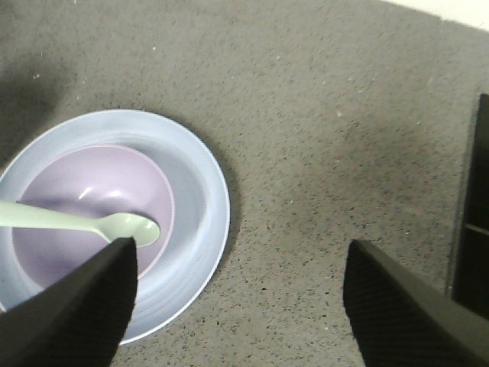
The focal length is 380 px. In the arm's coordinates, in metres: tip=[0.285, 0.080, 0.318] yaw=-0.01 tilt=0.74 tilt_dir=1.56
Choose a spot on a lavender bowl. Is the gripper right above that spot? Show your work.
Lavender bowl: at (95, 181)
Where the gripper would land: (237, 300)
Offset right in the image ≈ -0.140 m
Offset up in the image ≈ 0.108 m
Image right, in the arm's axes = (cos(yaw), sin(yaw)) = (cos(-0.01), sin(-0.01)) = (1.000, -0.010)
Image up, in the arm's axes = (-sin(yaw), cos(yaw)) = (0.010, 1.000)
Move = offset right * image right + offset up * image up = -0.140 * (1.000, -0.010) + 0.108 * (0.010, 1.000) = (-0.139, 0.109) m
Goal = tip + move = (0.285, 0.080) + (-0.139, 0.109) = (0.146, 0.189) m
Length of the move = sqrt((-0.139)^2 + 0.109^2) = 0.177 m
Lined up (within 0.02 m)? 0.177 >= 0.02, so no
